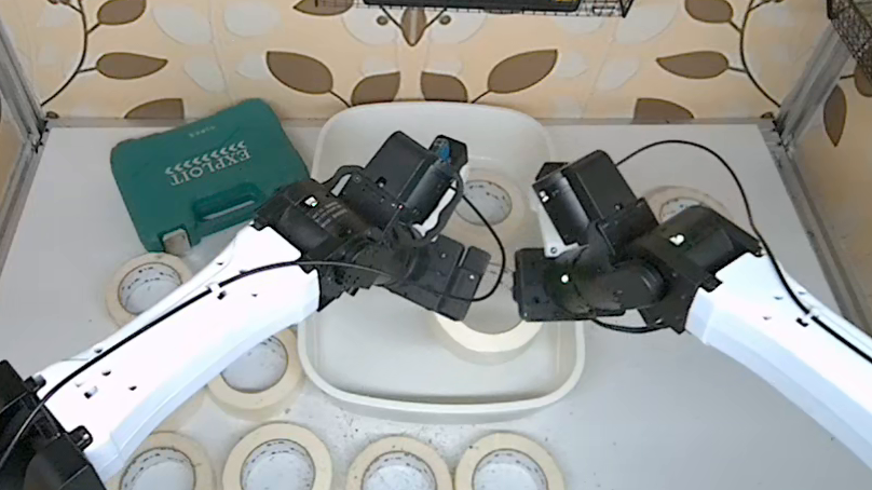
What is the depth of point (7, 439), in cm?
48.0
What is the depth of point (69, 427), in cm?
44.1
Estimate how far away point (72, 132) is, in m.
1.249
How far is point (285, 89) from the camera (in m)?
1.223
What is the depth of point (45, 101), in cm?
124.9
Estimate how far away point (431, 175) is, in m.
0.603
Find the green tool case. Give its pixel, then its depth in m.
(165, 178), 1.108 m
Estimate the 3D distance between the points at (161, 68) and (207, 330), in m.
0.786
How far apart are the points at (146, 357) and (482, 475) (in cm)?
53.3
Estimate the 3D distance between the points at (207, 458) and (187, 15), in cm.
60.0
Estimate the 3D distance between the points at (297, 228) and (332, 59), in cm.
67.1
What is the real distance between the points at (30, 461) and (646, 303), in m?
0.408
